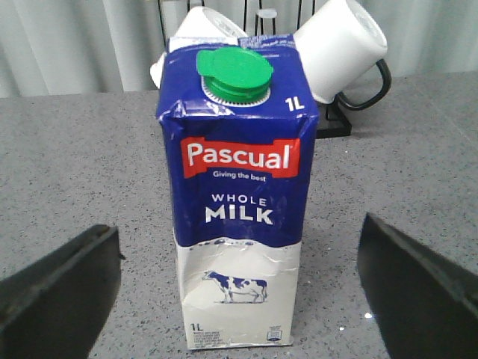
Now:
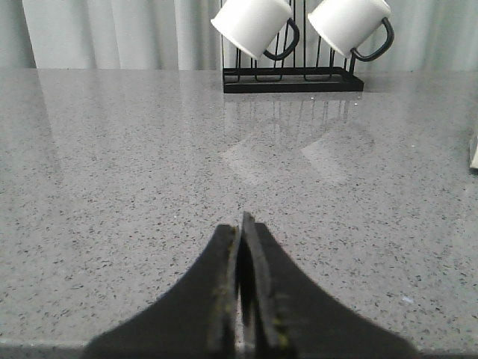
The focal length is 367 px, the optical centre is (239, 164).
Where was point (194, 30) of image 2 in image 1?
[137, 43]
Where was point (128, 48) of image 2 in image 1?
[54, 69]
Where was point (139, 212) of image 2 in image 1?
out of view
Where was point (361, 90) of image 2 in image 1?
[348, 134]
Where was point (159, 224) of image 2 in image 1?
out of view
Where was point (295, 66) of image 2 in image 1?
hidden
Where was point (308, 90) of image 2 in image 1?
hidden
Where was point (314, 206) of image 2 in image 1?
out of view
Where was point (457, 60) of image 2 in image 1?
[458, 59]
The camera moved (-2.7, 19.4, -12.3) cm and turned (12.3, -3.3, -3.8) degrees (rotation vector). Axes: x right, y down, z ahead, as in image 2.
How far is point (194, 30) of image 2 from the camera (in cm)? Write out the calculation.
Match in image 1: (137, 43)
Lens distortion: small
Corrected for the turn = (137, 43) rotated by (-12.3, 3.3, 3.8) degrees = (169, 121)
Parallax in y = 121 - 30 = 91 px
Pixels from centre = 121 - 164 = -43 px
Depth = (focal length · move down - pixels from centre · move ahead) / parallax = (367 · 19.4 - (-43) · (-12.3)) / 91 = (7119.8 - 528.9) / 91 = 6590.9 / 91 = 72.4 cm
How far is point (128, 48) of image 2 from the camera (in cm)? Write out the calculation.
Match in image 1: (54, 69)
Lens distortion: small
Corrected for the turn = (54, 69) rotated by (-12.3, 3.3, 3.8) degrees = (89, 141)
Parallax in y = 141 - 48 = 93 px
Pixels from centre = 141 - 164 = -23 px
Depth = (focal length · move down - pixels from centre · move ahead) / parallax = (367 · 19.4 - (-23) · (-12.3)) / 93 = (7119.8 - 282.9) / 93 = 6836.9 / 93 = 73.5 cm
